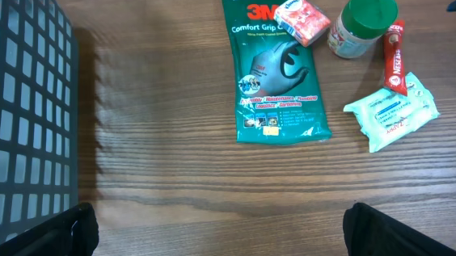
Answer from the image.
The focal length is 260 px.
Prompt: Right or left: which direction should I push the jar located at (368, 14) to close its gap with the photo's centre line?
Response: left

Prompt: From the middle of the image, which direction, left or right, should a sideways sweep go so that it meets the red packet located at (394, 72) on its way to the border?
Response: right

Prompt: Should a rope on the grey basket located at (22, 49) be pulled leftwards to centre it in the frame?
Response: no

